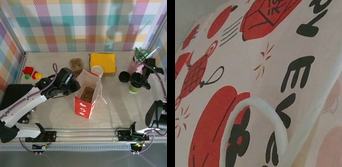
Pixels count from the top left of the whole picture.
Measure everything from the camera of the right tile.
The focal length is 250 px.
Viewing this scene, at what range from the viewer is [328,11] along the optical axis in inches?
3.63

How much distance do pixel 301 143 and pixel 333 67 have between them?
0.023m

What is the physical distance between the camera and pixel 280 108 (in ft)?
0.279

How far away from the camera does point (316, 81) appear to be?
76 millimetres

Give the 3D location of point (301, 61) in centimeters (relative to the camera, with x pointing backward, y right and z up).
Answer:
(-8.9, 1.5, 0.8)

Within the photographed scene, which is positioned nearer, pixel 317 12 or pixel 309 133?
pixel 309 133

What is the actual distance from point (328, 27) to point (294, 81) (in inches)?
0.85

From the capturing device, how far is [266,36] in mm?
128

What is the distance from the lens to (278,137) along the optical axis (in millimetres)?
74

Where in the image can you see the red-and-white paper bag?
(248, 82)

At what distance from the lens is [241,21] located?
0.167 metres

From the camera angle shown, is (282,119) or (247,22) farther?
(247,22)

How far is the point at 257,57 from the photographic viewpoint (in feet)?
0.417

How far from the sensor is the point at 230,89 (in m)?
0.134

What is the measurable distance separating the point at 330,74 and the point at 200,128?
0.296ft

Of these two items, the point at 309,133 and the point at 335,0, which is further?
the point at 335,0

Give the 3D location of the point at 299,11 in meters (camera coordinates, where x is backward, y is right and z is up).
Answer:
(-0.111, 0.018, 0.032)

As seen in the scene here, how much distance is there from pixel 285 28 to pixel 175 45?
0.721 ft
